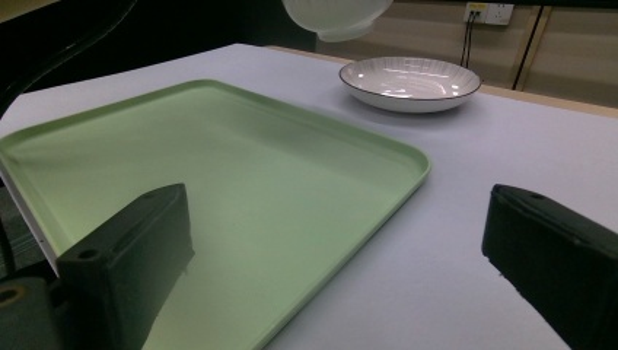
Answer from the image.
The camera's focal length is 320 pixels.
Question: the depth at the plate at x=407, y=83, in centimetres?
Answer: 45.7

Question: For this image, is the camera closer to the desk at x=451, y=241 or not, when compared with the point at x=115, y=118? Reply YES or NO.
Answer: YES.

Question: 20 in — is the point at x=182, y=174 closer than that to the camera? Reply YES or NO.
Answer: YES.

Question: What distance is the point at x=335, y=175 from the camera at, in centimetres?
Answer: 27.8

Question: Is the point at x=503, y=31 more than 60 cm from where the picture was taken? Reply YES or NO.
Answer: YES.

